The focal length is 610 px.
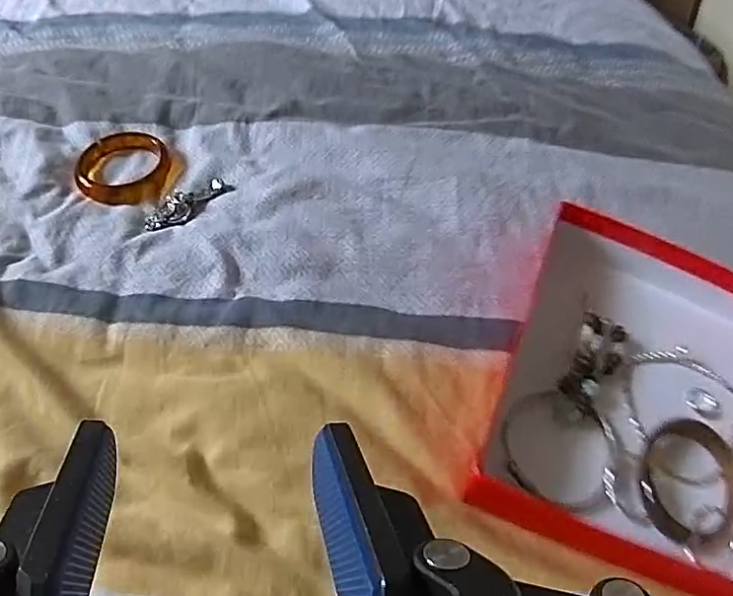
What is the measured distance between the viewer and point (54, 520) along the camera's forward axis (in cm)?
7.6

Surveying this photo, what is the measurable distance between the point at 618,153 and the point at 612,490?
31.3 cm

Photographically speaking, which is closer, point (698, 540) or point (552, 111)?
point (698, 540)

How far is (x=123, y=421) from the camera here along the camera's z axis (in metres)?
0.295

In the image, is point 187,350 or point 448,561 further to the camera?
point 187,350

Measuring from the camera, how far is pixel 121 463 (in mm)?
279

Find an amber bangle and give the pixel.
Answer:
(127, 169)

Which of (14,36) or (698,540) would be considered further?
(14,36)

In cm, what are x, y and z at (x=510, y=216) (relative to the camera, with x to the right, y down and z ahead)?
(10.5, -5.6, 42.7)

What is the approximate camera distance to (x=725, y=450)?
0.320 m

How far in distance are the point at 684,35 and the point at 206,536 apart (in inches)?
71.91

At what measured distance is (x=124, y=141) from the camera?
0.445 meters

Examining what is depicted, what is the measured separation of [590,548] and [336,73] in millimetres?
446

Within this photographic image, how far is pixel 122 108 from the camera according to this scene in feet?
1.569

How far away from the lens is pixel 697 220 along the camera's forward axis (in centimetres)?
45.5

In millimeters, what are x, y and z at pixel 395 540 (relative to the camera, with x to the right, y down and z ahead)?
(6, 37, 88)

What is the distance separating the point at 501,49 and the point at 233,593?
1.939ft

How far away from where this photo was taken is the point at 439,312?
36.7cm
